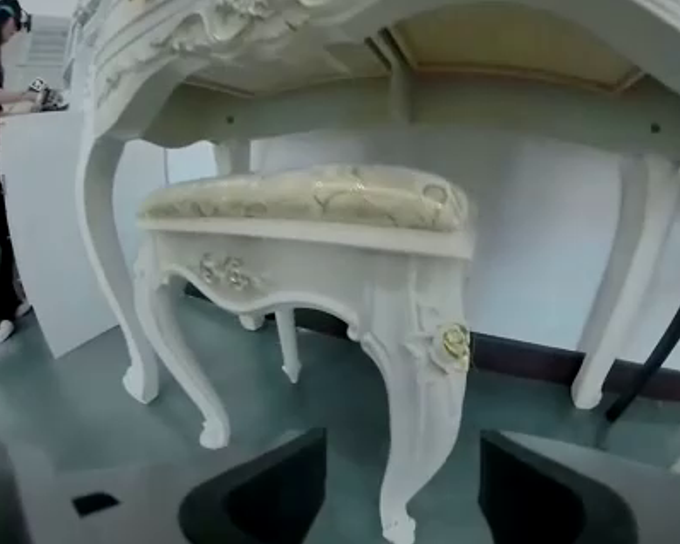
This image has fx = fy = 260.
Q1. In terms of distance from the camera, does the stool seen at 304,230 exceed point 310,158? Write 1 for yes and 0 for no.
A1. 0

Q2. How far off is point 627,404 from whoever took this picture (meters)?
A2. 0.299 meters

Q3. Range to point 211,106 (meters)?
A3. 0.558 meters

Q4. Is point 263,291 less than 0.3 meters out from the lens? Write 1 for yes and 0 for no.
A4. 1

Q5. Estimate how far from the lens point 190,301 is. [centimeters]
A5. 96.9 centimeters

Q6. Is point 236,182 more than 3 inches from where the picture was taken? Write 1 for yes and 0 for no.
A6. 1

